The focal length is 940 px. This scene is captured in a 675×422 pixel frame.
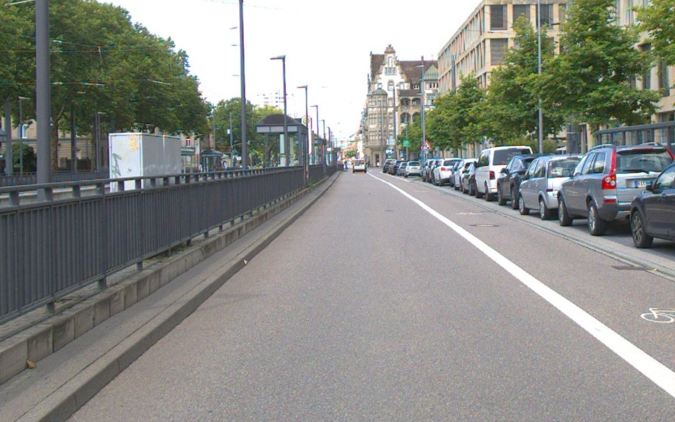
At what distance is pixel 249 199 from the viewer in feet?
64.2

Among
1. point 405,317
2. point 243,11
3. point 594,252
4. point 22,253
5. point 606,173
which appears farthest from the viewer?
point 243,11

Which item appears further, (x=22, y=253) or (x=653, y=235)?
(x=653, y=235)

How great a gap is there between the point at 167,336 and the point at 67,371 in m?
1.92

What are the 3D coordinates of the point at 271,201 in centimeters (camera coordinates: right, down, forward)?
(-166, -23, 2436)

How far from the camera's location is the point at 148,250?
10.4 meters

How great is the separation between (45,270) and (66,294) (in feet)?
1.96

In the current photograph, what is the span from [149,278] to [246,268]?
132 inches

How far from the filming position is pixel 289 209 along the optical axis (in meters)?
28.0

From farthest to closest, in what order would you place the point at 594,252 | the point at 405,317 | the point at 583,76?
1. the point at 583,76
2. the point at 594,252
3. the point at 405,317

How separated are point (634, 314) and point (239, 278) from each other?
502cm

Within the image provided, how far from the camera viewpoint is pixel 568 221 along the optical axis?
21.6 m

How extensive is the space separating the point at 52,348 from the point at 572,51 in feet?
105

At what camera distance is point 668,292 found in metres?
10.6

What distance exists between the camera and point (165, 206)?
451 inches

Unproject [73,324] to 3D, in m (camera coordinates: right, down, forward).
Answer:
(-1.99, 0.82, 7.38)

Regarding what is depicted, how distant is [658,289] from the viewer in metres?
10.9

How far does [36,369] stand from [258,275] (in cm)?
625

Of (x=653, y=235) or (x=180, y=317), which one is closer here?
(x=180, y=317)

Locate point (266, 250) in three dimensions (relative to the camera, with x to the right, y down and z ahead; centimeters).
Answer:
(-117, 62, 1587)

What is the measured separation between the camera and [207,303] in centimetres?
979

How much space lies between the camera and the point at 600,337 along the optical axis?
7.71 meters

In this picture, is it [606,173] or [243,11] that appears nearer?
[606,173]
